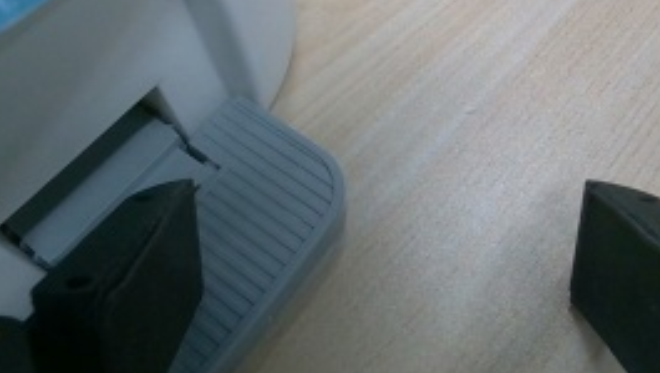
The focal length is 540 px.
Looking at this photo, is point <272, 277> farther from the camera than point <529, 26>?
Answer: no
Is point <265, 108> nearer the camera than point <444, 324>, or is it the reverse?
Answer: The closer one is point <444, 324>.
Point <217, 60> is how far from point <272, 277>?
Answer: It comes to 49 millimetres.
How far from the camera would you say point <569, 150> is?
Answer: The camera is 126 millimetres from point <569, 150>.
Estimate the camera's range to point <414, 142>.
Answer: Approximately 133 millimetres.
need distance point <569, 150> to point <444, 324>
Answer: Approximately 52 millimetres.
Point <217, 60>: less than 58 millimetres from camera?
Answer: no
